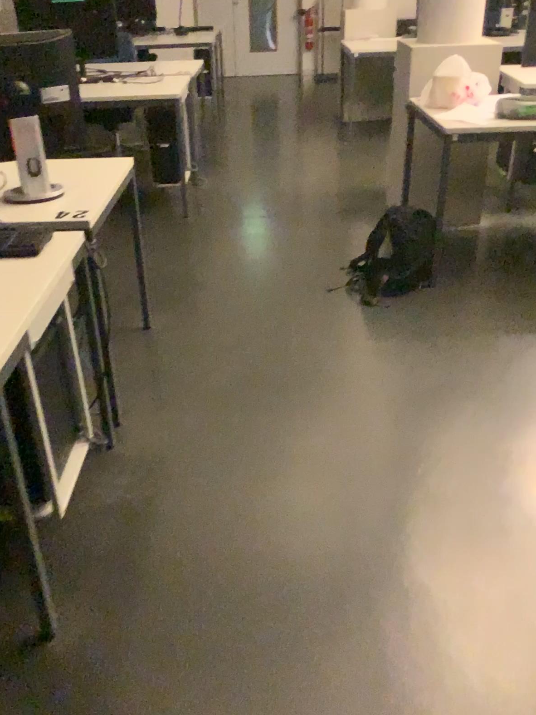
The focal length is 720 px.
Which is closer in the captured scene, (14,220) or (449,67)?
(14,220)

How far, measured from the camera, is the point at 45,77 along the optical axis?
2.25 metres

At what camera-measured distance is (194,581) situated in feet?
6.01

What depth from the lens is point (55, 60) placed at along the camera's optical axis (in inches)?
88.7

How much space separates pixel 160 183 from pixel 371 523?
128 inches

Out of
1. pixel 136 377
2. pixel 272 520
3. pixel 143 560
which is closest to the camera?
pixel 143 560

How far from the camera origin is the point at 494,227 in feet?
13.4

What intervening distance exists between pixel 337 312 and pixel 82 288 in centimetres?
137

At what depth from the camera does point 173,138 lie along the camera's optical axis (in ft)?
15.2

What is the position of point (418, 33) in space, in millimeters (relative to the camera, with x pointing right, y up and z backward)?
(817, 1754, -3926)

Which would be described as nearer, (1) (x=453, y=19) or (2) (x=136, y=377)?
(2) (x=136, y=377)

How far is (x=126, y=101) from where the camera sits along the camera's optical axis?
4.36 m

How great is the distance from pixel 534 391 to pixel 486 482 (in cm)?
60

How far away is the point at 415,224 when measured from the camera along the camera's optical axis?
333 cm

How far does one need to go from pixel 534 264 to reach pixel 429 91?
41.2 inches

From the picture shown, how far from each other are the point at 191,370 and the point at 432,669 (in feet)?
5.01

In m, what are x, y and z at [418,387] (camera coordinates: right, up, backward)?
(0.56, -0.11, -2.66)

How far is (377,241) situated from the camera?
3327 millimetres

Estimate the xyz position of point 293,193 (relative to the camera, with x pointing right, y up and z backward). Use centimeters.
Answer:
(17, 113, -496)

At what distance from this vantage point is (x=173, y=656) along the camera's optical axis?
5.35ft

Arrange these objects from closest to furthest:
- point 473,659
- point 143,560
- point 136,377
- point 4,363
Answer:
point 4,363 < point 473,659 < point 143,560 < point 136,377

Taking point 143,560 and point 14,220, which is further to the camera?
point 14,220

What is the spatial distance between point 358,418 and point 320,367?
37 cm
